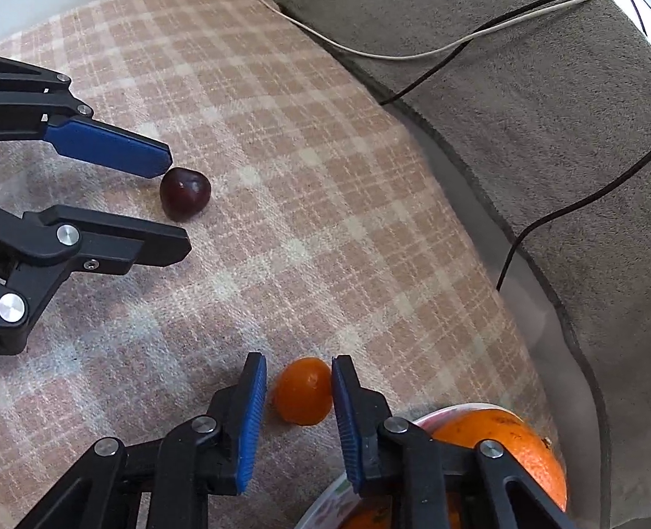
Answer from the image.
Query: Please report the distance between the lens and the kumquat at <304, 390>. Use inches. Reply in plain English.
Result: Relative to the camera, the kumquat at <304, 390> sits at a depth of 4.5 inches.
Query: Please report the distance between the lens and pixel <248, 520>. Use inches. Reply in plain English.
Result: Relative to the camera, pixel <248, 520> sits at a depth of 4.0 inches.
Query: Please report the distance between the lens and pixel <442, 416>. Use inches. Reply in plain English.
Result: Relative to the camera, pixel <442, 416> sits at a depth of 4.5 inches.
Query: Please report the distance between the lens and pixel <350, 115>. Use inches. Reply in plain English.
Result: Relative to the camera, pixel <350, 115> sits at a depth of 8.0 inches.
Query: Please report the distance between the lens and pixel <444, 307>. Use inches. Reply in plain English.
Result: Relative to the camera, pixel <444, 307> sits at a depth of 7.1 inches.
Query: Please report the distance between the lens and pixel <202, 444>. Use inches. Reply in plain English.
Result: Relative to the camera, pixel <202, 444> sits at a depth of 2.6 inches.
